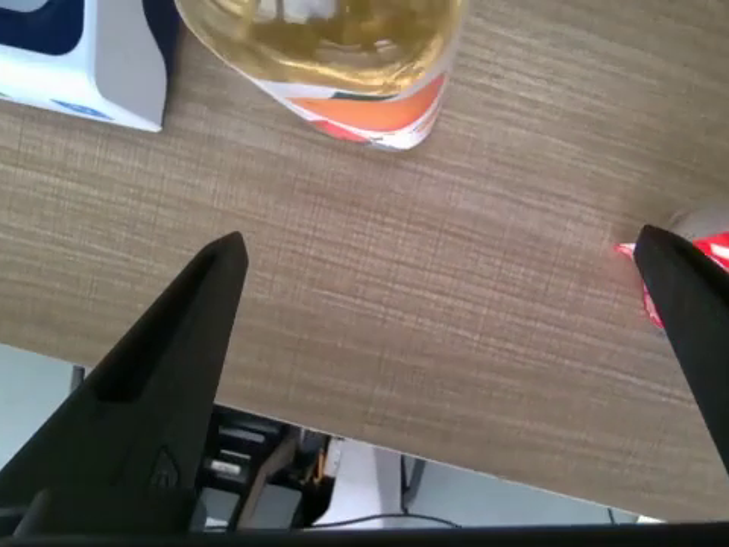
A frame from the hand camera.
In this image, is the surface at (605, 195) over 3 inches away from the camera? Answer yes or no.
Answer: yes
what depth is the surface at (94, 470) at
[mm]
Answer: 68 millimeters
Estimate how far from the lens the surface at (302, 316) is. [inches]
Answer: 8.7 inches
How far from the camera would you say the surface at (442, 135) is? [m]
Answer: 0.208 meters
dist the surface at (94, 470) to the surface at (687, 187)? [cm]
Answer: 22.7 centimeters
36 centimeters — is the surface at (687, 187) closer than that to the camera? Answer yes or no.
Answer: yes
